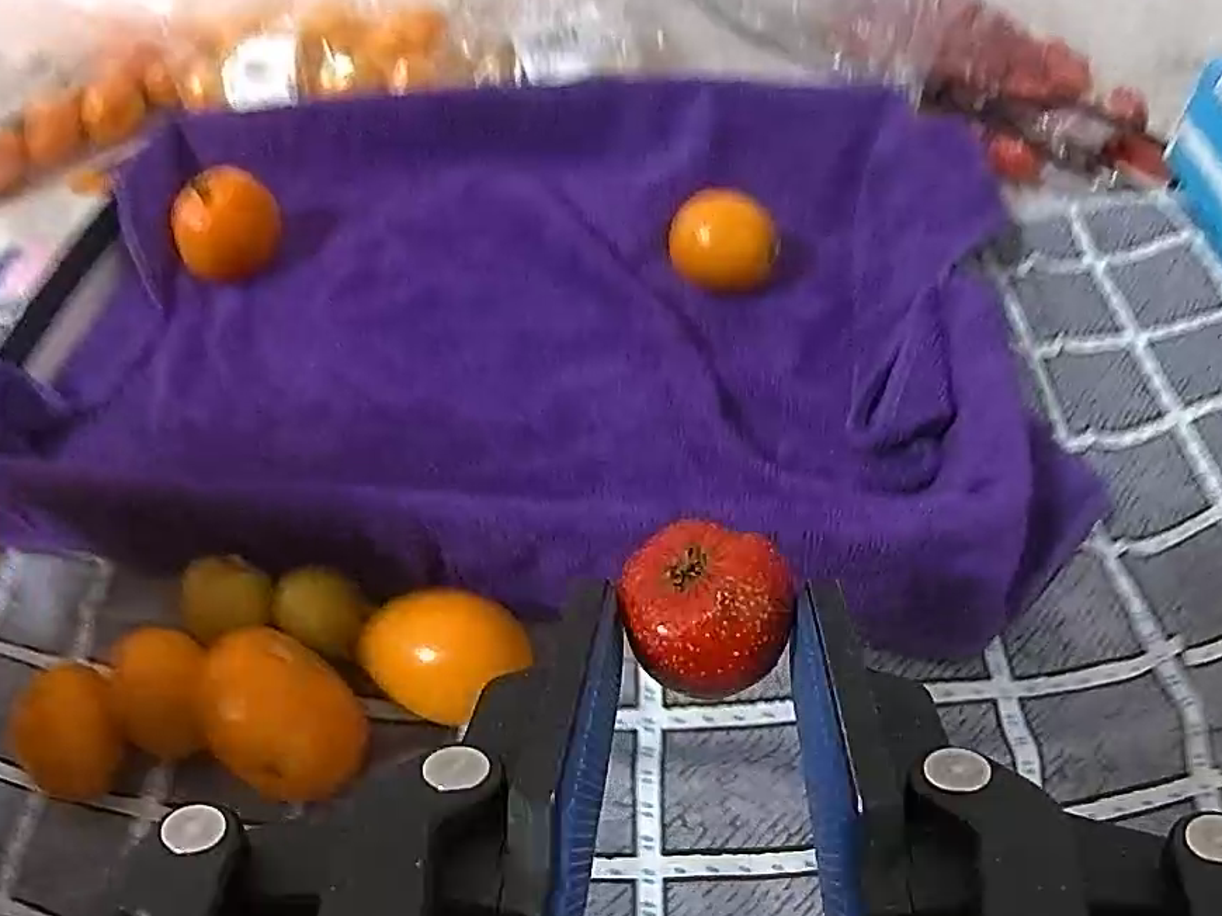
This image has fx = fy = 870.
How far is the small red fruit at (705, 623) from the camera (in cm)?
11.8
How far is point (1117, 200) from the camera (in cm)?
30.9
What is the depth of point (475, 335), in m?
0.273
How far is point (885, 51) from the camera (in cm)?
32.4
